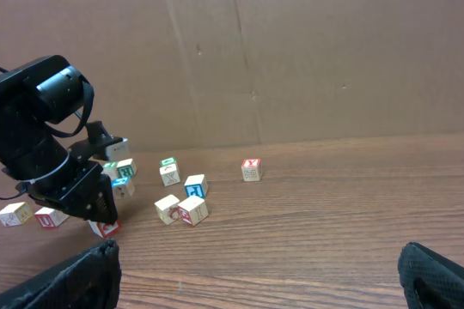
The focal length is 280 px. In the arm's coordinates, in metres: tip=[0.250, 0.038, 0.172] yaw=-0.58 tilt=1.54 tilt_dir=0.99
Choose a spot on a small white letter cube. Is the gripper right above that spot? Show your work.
Small white letter cube: at (167, 205)
Where the gripper would land: below the image
Gap right in the image ≈ -0.179 m
Gap up in the image ≈ 0.276 m
Image right, in the arm's axes = (cos(yaw), sin(yaw)) = (cos(-0.58), sin(-0.58)) = (0.836, -0.548)
Image up, in the arm's axes = (-sin(yaw), cos(yaw)) = (0.548, 0.836)
Move = gap right * image right + gap up * image up = -0.179 * (0.836, -0.548) + 0.276 * (0.548, 0.836) = (0.002, 0.329) m
Goal = tip + move = (0.250, 0.038) + (0.002, 0.329) = (0.252, 0.367) m
Distance to move = sqrt(0.002^2 + 0.329^2) = 0.329 m
Lined up (within 0.02 m)? 0.329 >= 0.02, so no
